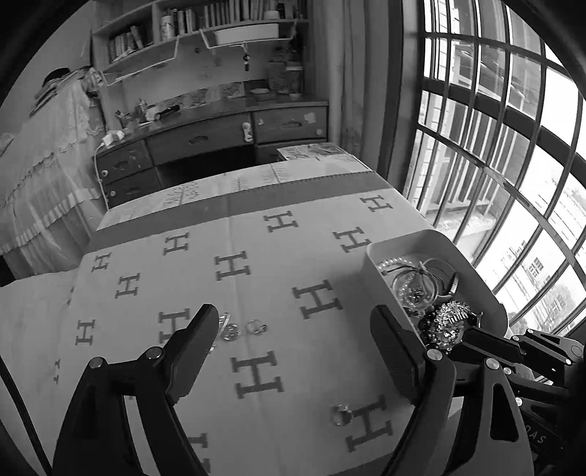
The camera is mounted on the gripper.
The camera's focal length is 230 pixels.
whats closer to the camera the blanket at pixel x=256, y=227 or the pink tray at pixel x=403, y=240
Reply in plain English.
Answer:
That's the pink tray.
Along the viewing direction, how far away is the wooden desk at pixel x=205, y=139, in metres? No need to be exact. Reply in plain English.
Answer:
About 0.86 m.
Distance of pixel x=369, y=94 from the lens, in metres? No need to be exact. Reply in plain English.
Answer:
Maybe 0.75 m.
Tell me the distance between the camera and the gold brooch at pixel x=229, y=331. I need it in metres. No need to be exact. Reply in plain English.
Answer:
It's 0.23 m away.
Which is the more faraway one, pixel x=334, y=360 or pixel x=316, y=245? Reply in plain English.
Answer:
Pixel x=316, y=245, it's more distant.
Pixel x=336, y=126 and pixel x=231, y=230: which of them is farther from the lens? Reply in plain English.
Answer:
Pixel x=336, y=126 is more distant.
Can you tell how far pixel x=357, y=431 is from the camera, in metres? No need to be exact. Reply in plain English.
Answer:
It's about 0.15 m away.
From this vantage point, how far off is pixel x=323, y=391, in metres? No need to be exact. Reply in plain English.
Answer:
It's about 0.18 m away.
